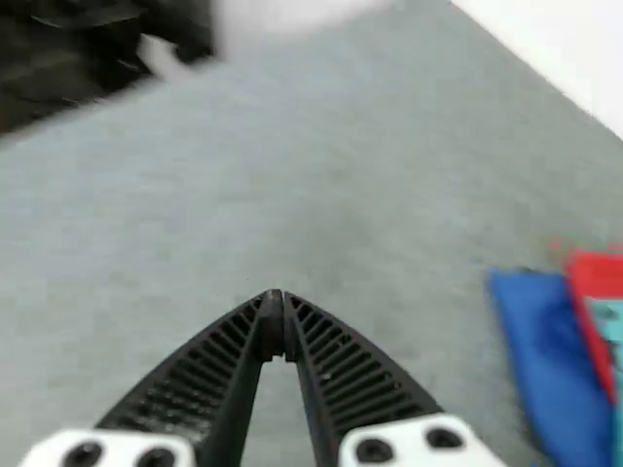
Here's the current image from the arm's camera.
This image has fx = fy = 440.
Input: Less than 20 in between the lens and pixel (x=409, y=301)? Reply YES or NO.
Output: YES
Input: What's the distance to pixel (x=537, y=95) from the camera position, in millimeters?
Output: 498
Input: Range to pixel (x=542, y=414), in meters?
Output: 0.313
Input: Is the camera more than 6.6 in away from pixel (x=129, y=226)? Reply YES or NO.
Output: YES
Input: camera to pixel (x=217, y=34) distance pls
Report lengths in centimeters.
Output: 92.3
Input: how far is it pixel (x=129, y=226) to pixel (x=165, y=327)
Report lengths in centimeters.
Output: 10.5
